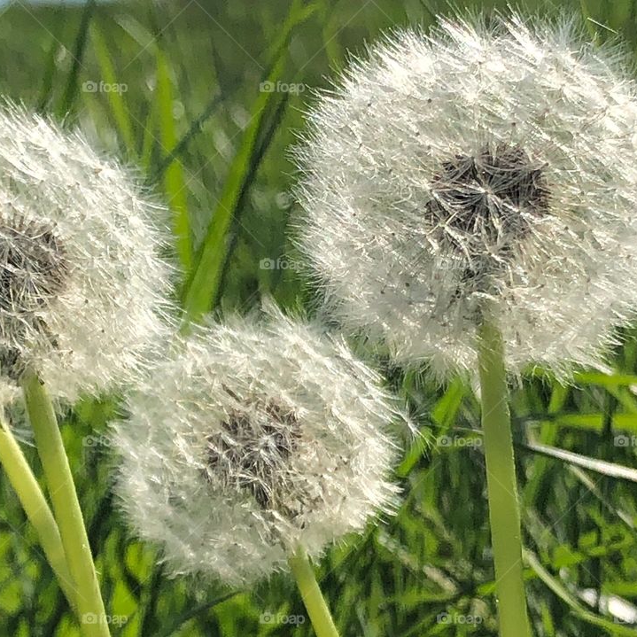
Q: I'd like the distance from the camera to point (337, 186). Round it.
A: around 0.20 m
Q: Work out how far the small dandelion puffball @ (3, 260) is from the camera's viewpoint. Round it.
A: around 0.19 m
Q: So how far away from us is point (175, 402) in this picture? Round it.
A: around 0.21 m
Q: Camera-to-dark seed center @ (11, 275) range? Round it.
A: around 0.19 m
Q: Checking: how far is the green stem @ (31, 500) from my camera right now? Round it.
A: around 0.21 m
